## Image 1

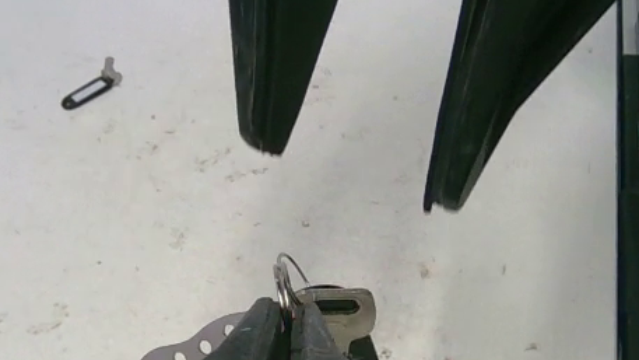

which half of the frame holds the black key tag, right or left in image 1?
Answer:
Left
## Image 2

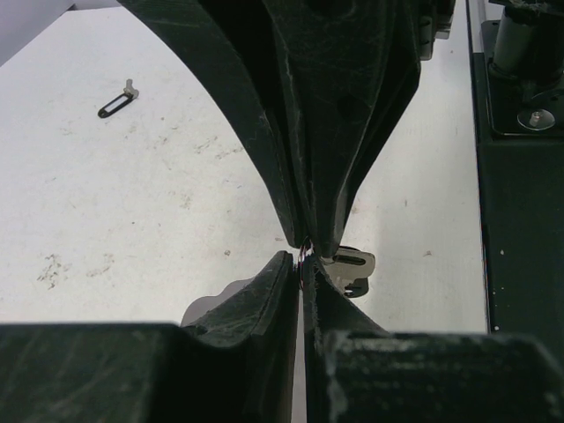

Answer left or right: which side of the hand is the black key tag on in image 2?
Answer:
Left
